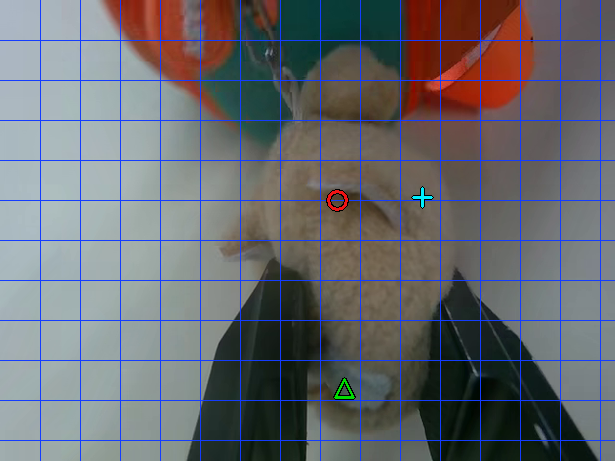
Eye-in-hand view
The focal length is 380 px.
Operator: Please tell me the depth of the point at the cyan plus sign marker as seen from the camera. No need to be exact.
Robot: roughly 7 cm
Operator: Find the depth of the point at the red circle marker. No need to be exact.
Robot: roughly 7 cm
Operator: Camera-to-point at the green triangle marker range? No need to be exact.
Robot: roughly 7 cm
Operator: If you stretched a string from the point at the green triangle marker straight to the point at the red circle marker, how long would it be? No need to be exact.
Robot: roughly 4 cm
